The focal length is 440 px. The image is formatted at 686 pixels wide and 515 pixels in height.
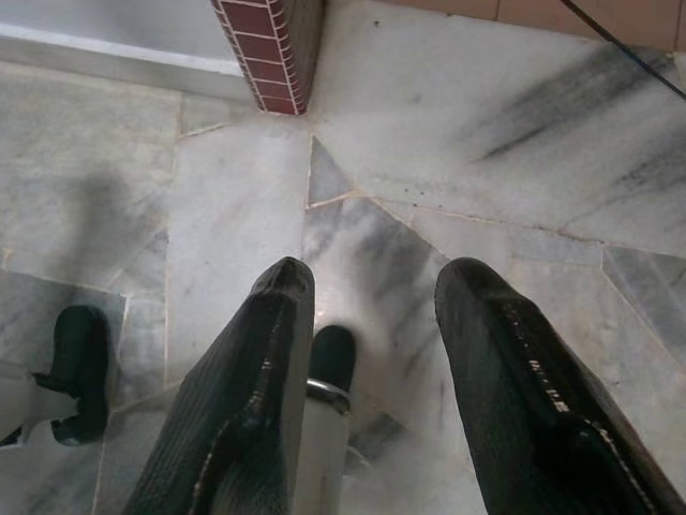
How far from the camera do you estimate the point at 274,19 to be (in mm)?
431

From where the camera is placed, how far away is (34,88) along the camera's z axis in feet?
2.259

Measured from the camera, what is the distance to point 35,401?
483 mm

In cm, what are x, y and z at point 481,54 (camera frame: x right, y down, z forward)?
(22.1, -31.5, 68.8)

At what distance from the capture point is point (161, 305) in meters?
0.655

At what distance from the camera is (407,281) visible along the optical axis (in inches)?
25.85

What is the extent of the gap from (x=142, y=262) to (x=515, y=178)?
0.588 meters

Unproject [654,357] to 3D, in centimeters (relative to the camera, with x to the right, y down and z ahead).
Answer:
(46.4, 15.7, 64.3)

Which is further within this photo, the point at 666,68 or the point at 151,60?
the point at 666,68

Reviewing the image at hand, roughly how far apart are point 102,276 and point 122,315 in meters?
0.069

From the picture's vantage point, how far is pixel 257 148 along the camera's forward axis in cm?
67.4

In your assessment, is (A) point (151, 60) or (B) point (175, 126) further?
(B) point (175, 126)

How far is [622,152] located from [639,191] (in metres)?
0.066

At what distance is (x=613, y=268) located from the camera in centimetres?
65.6

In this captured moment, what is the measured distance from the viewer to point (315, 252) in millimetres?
661

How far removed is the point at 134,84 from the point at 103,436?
1.775 feet

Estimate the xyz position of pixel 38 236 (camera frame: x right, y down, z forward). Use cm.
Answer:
(-47.2, -2.5, 66.9)

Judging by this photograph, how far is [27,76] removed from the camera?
0.690 m

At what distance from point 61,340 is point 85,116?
34.8cm

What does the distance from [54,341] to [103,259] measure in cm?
14.2
